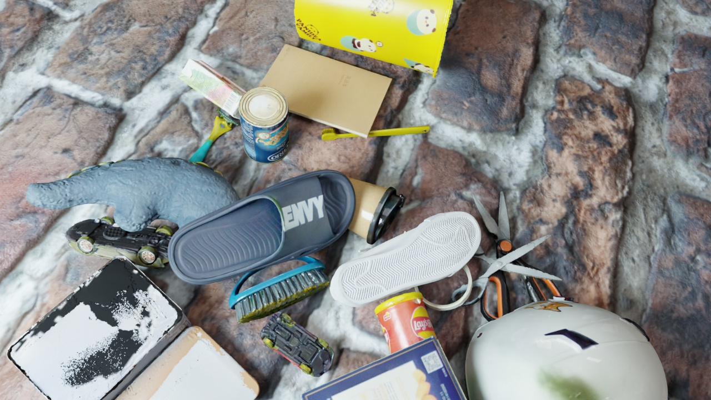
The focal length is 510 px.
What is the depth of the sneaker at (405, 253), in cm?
74.5
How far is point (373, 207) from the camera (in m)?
0.73
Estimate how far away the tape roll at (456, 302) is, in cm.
75.8
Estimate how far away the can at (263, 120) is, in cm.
80.3
